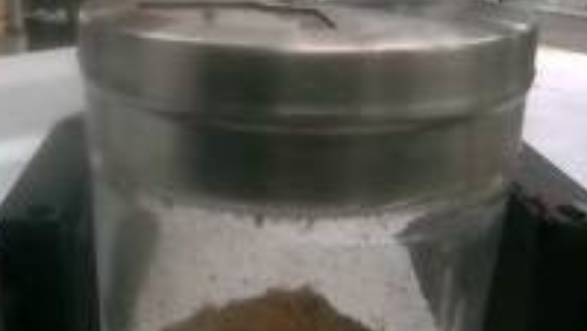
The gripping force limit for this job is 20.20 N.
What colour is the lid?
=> The lid is silver.
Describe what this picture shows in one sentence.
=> A close-up of a clear container with a metal lid and brown contents, held between two dark gripper jaws.
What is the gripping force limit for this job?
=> The gripping force limit is 20.20 N.
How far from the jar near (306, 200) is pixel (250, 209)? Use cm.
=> 0.5
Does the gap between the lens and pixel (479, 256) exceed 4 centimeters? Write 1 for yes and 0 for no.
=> 1
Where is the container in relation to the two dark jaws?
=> The container is between the two dark jaws.
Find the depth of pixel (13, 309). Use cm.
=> 7.1
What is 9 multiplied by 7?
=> Sixty-three
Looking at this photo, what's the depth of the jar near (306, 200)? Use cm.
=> 6.2
